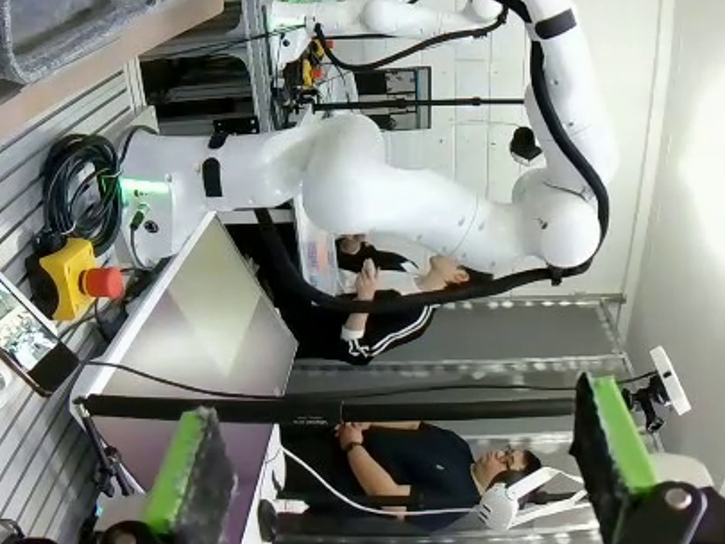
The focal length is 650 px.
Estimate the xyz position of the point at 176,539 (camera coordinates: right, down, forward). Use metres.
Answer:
(-0.032, 0.047, 0.104)

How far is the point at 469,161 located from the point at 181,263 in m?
2.826

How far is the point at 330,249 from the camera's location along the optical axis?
2.521 m

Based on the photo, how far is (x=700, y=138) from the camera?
9.421ft

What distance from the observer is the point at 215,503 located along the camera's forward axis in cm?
12.7

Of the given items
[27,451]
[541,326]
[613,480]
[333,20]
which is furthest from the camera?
[541,326]

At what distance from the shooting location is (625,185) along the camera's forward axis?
3580 millimetres

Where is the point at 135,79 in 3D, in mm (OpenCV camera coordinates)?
(-376, -313, 992)

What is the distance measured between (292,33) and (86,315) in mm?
1443

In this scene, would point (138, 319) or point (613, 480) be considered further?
point (138, 319)

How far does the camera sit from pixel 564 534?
3.295 meters

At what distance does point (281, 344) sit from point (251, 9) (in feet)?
3.597

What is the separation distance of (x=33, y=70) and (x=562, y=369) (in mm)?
3563

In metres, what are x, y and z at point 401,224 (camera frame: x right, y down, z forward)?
(0.053, -0.064, 0.871)

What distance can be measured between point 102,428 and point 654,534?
2.590 feet

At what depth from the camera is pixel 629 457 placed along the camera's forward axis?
0.353 feet

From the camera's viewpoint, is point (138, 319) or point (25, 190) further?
point (138, 319)

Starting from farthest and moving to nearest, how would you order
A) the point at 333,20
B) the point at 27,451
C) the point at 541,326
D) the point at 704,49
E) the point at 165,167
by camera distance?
the point at 541,326, the point at 704,49, the point at 333,20, the point at 165,167, the point at 27,451

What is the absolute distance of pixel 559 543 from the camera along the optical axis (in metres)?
3.259

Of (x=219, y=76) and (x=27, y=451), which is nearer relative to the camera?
(x=27, y=451)

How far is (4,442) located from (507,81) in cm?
321.0

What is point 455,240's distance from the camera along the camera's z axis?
2.907 ft

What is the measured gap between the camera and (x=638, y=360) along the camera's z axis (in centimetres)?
378.4
